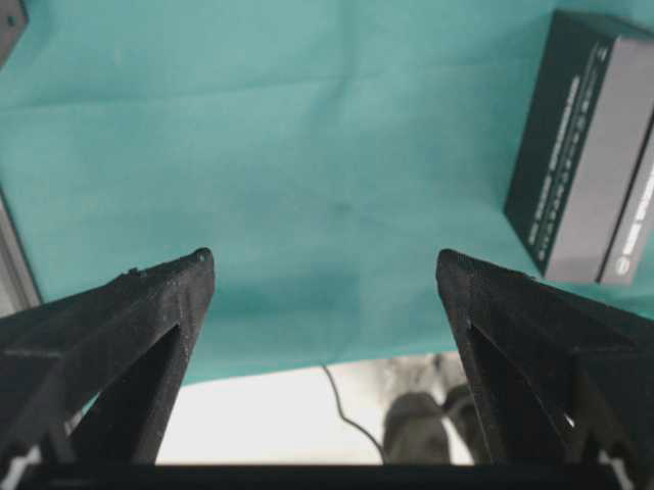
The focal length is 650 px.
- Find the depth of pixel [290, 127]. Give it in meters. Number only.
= 0.427
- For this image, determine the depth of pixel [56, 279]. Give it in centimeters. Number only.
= 47.1
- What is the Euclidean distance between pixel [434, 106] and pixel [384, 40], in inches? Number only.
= 2.2
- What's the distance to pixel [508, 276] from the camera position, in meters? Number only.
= 0.134
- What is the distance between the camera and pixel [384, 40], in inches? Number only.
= 15.9
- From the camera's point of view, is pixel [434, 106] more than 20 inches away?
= no
